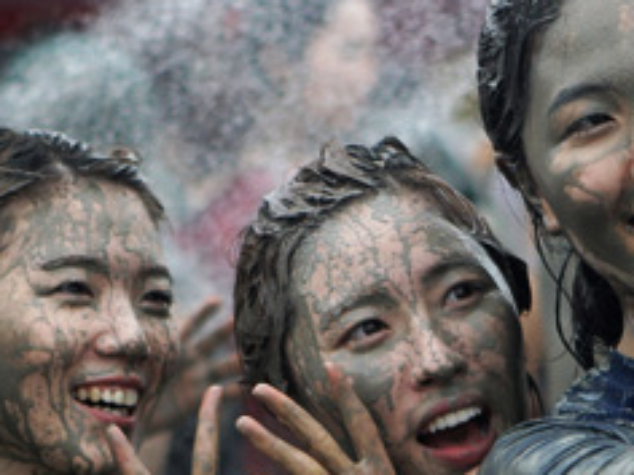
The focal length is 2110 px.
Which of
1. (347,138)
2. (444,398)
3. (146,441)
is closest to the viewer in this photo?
(444,398)

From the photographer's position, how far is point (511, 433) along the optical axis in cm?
254

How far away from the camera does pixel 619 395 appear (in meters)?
2.54

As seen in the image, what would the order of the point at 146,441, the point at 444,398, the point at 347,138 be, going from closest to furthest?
the point at 444,398
the point at 146,441
the point at 347,138

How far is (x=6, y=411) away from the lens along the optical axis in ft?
9.69

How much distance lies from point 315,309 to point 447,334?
19 cm

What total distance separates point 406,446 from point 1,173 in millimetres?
756

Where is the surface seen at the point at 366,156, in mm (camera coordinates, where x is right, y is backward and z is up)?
(72, -3052, 116)

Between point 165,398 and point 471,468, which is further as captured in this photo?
point 165,398

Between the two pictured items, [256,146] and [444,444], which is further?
[256,146]

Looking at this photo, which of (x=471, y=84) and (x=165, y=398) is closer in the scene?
(x=165, y=398)

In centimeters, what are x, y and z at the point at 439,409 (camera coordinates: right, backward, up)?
(16, -275, -22)

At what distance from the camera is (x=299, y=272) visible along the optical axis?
2904mm

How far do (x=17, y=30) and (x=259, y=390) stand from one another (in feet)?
28.9

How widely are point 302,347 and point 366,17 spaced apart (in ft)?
8.02

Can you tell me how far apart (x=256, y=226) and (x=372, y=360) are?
0.31 metres

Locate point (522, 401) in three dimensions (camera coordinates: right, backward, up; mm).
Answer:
(276, -2832, -220)

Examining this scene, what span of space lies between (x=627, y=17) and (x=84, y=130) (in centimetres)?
238

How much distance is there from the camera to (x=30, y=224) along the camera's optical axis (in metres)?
3.03

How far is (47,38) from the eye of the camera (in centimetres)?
642

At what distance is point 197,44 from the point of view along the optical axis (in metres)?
5.30

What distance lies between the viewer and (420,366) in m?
2.76

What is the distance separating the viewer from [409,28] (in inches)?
210
